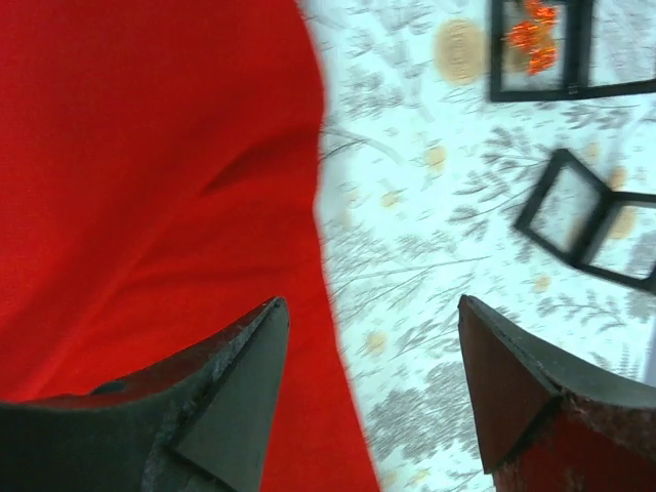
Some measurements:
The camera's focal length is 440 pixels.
The point at (337, 284) has a depth from the camera of 0.28 m.
The z-distance from the camera to the point at (582, 355) is 0.37 m.
The point at (265, 73) sits 0.24 m from the camera.
The z-distance from the camera to the point at (161, 264) is 0.25 m.
The point at (419, 418) appears at a camera distance of 0.33 m.
The direct distance between the point at (337, 284) and the point at (168, 229) works out to 0.10 m.
Measured from the camera, the point at (30, 169) is 0.22 m away.
Seen from the camera, the point at (168, 229) lies at a depth of 0.24 m.
